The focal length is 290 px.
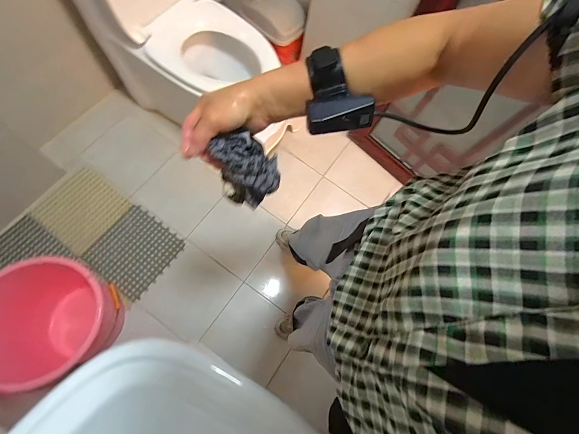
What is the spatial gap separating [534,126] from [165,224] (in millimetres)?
1129

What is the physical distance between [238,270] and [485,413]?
1048 mm

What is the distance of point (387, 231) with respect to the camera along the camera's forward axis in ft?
0.974

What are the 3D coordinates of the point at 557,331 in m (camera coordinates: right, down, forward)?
(0.119, 0.051, 0.129)

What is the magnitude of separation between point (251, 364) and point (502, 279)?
0.981 metres

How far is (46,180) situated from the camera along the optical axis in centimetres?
106.5

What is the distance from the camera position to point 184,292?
106.7 cm

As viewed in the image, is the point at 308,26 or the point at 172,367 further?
the point at 308,26

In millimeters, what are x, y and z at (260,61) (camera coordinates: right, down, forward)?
(-95, -510, 950)

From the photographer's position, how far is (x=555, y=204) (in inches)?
5.33

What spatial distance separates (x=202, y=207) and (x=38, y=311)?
587mm

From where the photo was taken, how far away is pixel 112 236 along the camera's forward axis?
1067 mm

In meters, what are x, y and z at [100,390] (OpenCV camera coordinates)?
(-0.197, 0.181, 0.302)

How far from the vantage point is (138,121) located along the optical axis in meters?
1.133

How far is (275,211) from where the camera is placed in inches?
47.35

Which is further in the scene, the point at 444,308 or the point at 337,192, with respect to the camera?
the point at 337,192

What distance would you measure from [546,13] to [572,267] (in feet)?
0.560

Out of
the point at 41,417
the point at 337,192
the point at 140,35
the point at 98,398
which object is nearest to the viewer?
the point at 41,417

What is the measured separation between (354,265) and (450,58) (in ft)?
0.716

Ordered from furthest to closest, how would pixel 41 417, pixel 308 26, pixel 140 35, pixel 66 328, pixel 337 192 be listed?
pixel 337 192, pixel 308 26, pixel 66 328, pixel 140 35, pixel 41 417

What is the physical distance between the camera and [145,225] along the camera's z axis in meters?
1.098

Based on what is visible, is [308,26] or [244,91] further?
[308,26]

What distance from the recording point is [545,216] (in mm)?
139
